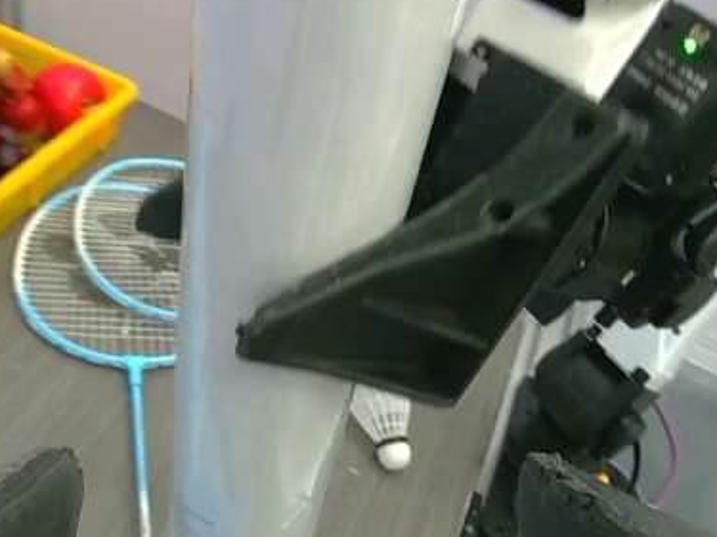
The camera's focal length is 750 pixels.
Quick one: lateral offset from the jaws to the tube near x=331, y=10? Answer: right by 0.8 cm
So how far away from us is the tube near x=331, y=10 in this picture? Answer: ~16.0 cm
